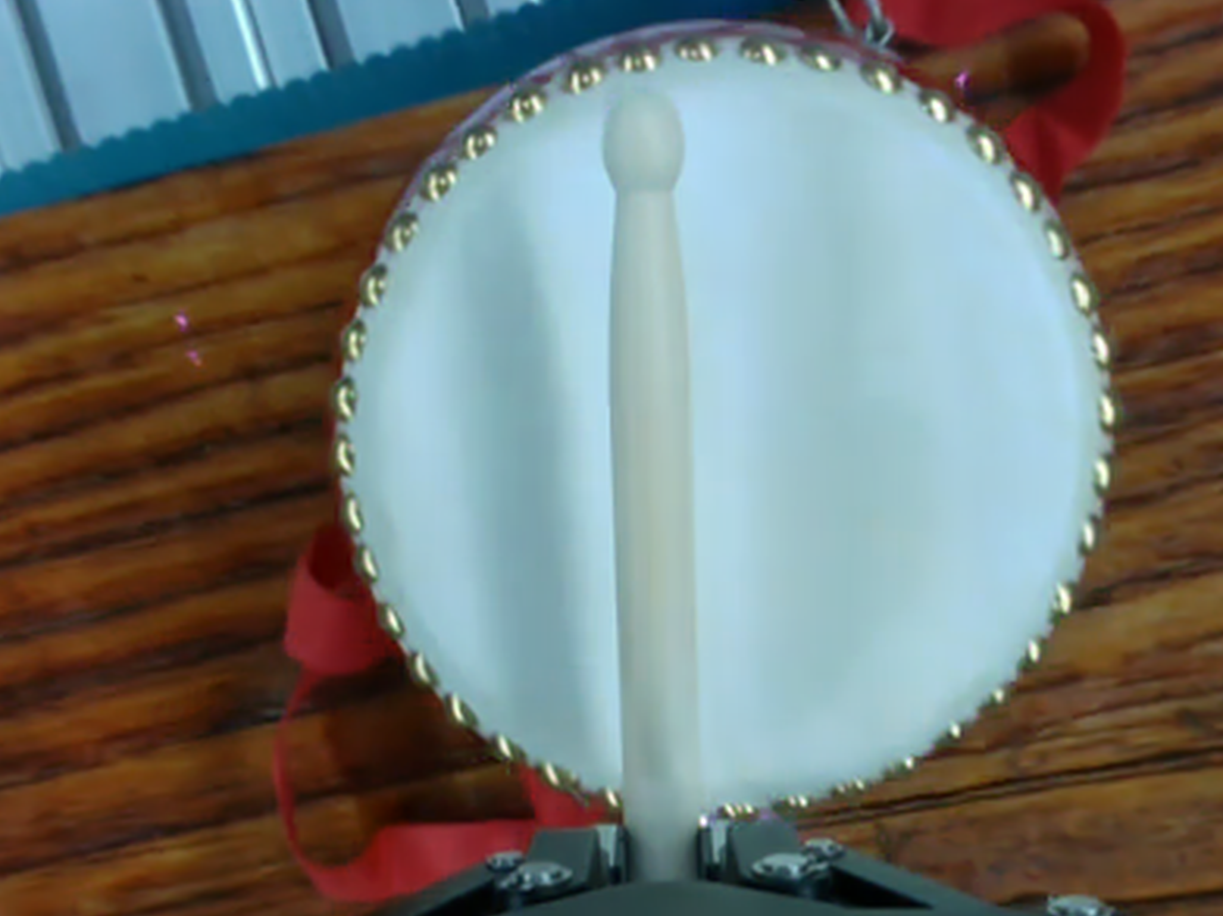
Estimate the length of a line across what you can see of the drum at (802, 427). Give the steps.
True span ≈ 16.2 cm
Edge pixels: (344, 357), (1107, 474)
Span in the image = √((1107 - 344)² + (474 - 357)²) = 772 px
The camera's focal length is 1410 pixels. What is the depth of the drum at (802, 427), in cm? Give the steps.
Distance from the camera = focal length × true span / span in the image = 1410 × 16.2 / 772 = 29.6 cm
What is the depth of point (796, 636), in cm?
29.9
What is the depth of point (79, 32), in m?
0.395
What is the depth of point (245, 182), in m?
0.399
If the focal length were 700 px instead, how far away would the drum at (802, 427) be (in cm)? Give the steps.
Distance from the camera = focal length × true span / span in the image = 700 × 16.2 / 772 = 14.7 cm
